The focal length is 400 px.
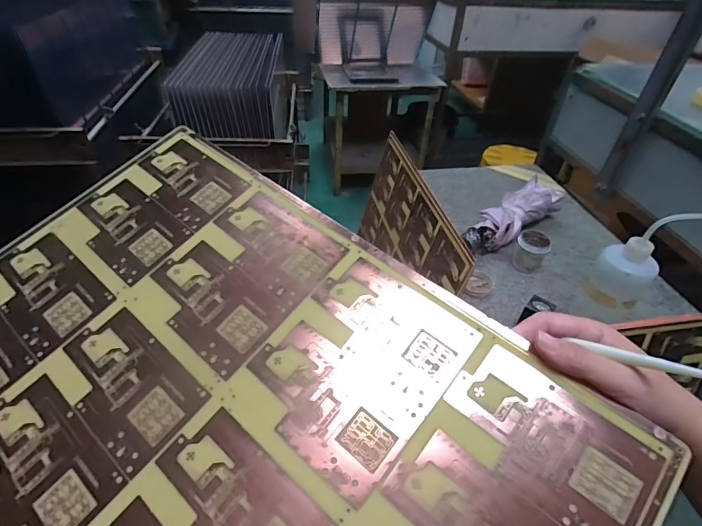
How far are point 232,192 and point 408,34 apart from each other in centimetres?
151.7

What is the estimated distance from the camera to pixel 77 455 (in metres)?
0.276

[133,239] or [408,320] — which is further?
[133,239]

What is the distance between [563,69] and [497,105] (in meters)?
0.513

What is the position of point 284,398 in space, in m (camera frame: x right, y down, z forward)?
(-0.047, 0.095, 0.284)

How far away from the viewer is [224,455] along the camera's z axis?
0.270 meters

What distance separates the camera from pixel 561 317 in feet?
0.936

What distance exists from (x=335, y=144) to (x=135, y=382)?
1.510m

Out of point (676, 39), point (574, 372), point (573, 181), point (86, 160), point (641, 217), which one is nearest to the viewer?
point (574, 372)

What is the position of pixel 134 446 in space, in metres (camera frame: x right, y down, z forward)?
(-0.148, 0.125, 0.276)

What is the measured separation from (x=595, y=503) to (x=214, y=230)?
339 millimetres

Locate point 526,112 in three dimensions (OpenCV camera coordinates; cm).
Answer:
(89.7, -76.9, 206.7)

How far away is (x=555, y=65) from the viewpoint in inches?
70.59

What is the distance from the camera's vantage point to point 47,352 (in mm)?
316

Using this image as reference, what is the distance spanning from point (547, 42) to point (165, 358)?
1.995 meters

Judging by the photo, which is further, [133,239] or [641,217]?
[641,217]

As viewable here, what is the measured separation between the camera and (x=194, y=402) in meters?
0.288

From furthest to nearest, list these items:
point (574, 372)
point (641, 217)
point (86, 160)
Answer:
1. point (86, 160)
2. point (641, 217)
3. point (574, 372)

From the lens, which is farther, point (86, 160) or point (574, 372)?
point (86, 160)

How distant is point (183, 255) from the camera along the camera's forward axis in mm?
354

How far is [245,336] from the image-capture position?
0.311m

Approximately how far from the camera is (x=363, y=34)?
1.631 meters

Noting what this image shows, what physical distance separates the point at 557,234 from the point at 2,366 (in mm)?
896
